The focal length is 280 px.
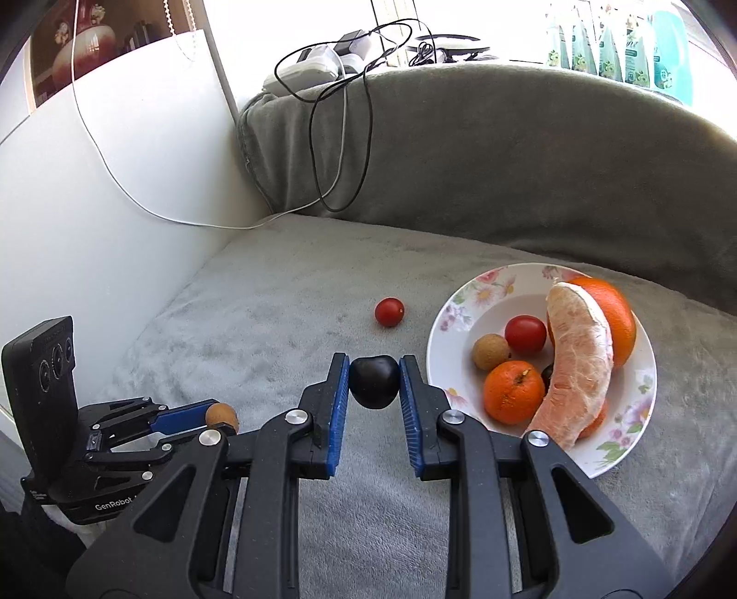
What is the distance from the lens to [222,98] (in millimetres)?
349

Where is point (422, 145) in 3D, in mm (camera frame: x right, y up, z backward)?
(58, 160, -281)

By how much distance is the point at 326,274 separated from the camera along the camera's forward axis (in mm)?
320

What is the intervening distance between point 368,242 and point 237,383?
218 mm

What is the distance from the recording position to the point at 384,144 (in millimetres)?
303

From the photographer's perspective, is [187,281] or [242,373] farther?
[187,281]

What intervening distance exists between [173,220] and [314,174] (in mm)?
232

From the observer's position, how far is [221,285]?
35.7cm

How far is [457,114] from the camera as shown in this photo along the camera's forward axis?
0.23 meters

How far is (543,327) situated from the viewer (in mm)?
174

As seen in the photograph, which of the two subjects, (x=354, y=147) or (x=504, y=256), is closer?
(x=504, y=256)

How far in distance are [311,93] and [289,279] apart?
241 mm

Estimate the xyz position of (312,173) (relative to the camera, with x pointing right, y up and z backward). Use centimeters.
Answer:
(-8.4, 17.4, -38.8)

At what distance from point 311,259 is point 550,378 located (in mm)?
290

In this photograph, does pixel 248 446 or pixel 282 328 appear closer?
pixel 248 446

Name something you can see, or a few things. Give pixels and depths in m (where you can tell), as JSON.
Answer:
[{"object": "tan longan", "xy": [491, 353], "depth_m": 0.176}, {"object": "black cable", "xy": [365, 138]}, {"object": "thin white cable", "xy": [137, 203]}, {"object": "red cherry tomato", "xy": [525, 334], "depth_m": 0.177}, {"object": "peeled pomelo segment", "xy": [578, 364], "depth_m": 0.117}, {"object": "darker grey padded backrest", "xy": [507, 161], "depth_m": 0.243}]

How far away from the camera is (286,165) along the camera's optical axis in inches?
15.78

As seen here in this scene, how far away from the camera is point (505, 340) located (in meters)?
0.18
